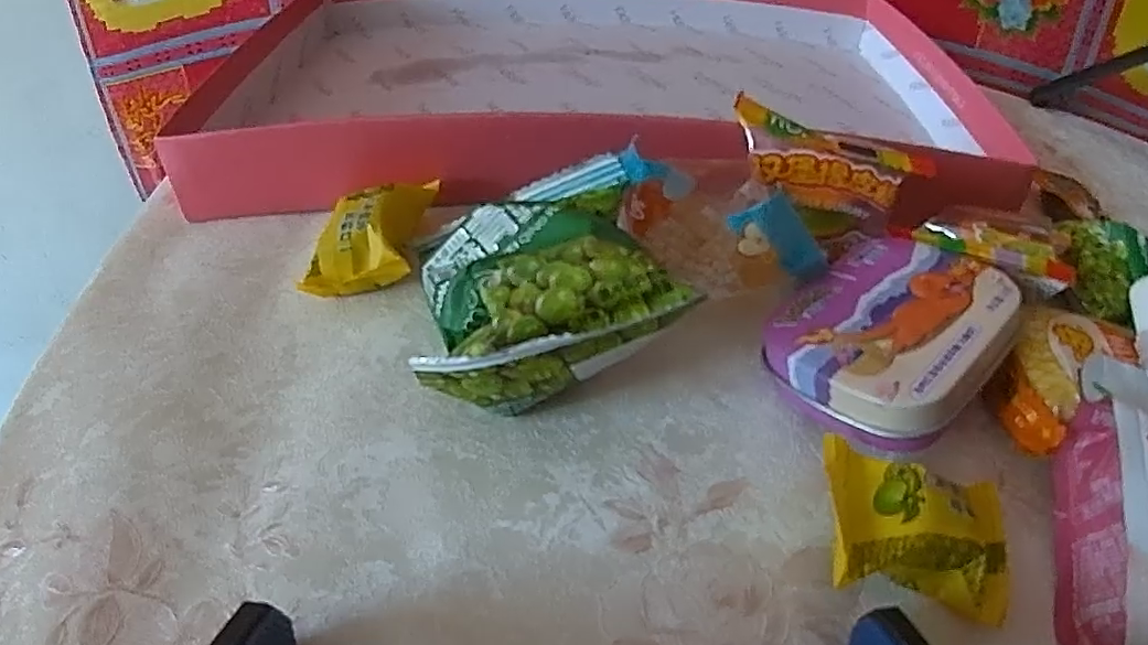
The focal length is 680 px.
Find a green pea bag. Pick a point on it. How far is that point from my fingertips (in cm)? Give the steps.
Where the fingertips would meet: pixel (567, 596), depth ≈ 13.1 cm
Green pea bag: pixel (537, 293), depth ≈ 13.3 cm
Ahead = object depth − fingertip depth = 13.3 − 13.1 = 0.2 cm
Right of the fingertips ≈ -0.6 cm
Down from the fingertips ≈ -6.0 cm
Total distance = √(ahead² + right² + down²) = √(0.2² + (-0.6)² + (-6.0)²) = 6.0 cm
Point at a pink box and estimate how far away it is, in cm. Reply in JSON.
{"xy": [482, 79], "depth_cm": 24.5}
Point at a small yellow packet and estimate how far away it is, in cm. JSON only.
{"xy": [911, 527], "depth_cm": 10.8}
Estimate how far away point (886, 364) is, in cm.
12.9
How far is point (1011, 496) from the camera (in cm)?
13.0
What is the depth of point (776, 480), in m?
0.134
